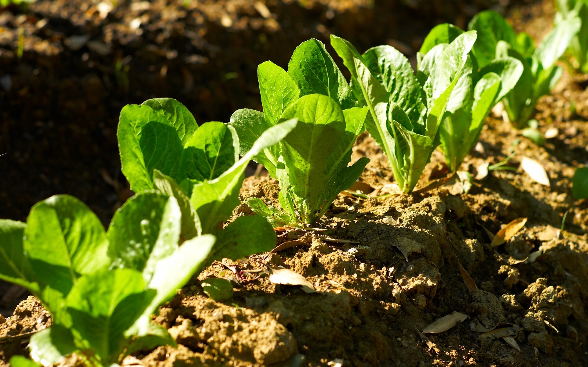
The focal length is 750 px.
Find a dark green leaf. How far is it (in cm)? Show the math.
Position in the image: (231, 182)
Opposite edges: (200, 222), (289, 120)
Span in pixels = √((289 − 200)² + (222 − 120)²) = 135 px
Actual span ≈ 9.9 cm
Distance from the camera = focal length × actual span / span in pixels = 750 × 9.9 / 135 = 55.0 cm
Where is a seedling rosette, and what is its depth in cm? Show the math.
Position in the image: (310, 138)
Opposite edges: (303, 224), (306, 41)
Span in pixels = √((306 − 303)² + (224 − 41)²) = 183 px
Actual span ≈ 15.5 cm
Distance from the camera = focal length × actual span / span in pixels = 750 × 15.5 / 183 = 63.5 cm
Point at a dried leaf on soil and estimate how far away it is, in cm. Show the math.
Position in the image: (290, 278)
Opposite edges: (268, 267), (316, 290)
Span in pixels = √((316 − 268)² + (290 − 267)²) = 53 px
Actual span ≈ 4.2 cm
Distance from the camera = focal length × actual span / span in pixels = 750 × 4.2 / 53 = 59.4 cm
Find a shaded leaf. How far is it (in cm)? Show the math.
Position in the image: (64, 241)
Opposite edges: (56, 195), (68, 291)
Span in pixels = √((68 − 56)² + (291 − 195)²) = 97 px
Actual span ≈ 6.7 cm
Distance from the camera = focal length × actual span / span in pixels = 750 × 6.7 / 97 = 51.8 cm
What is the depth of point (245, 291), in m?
0.590
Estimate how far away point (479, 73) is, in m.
0.802
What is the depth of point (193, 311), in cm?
56.9
